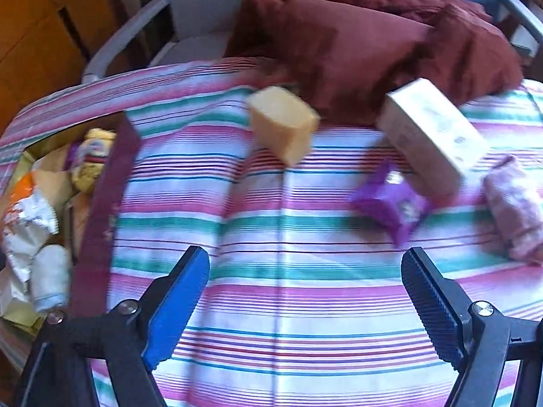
1. If you removed whichever of the purple packet at (391,208) or the pink pouch is further right in the image, which would remain?
the purple packet
2. If only the left half of the picture were kept, would the pink pouch be cropped out?
yes
3. To separate the yellow sponge block at (283,126) from the purple packet at (391,208) by inserting the gripper between them, on which side of the yellow sponge block at (283,126) does it enter in the image, right or left?
right
